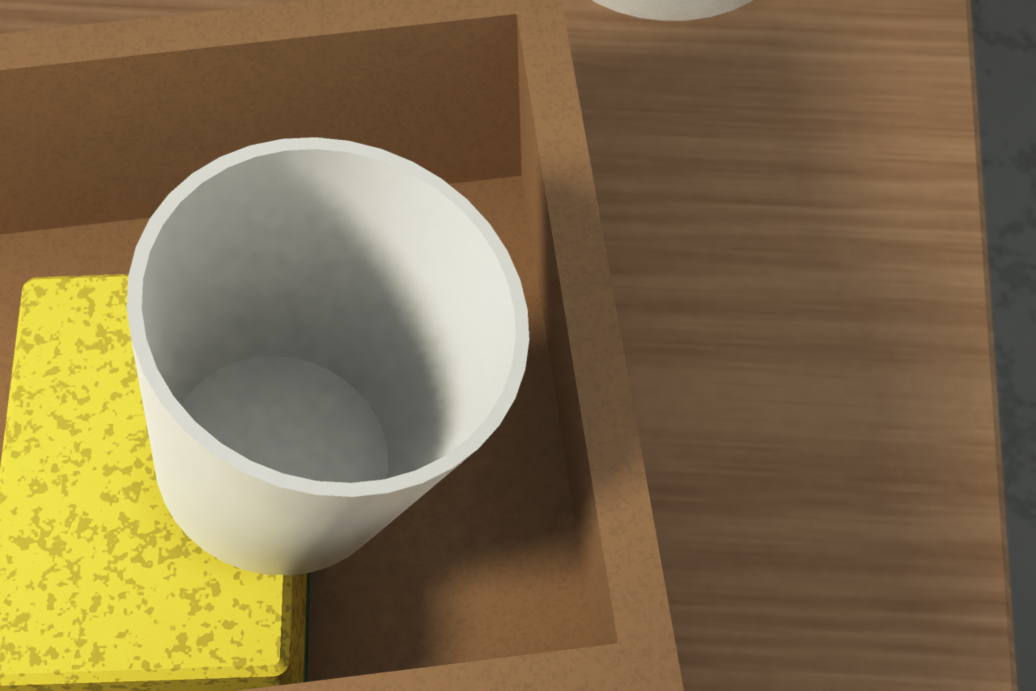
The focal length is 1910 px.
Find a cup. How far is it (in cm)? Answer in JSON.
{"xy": [316, 346], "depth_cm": 47.4}
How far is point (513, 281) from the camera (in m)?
0.415
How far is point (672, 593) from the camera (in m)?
0.494
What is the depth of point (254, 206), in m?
0.427
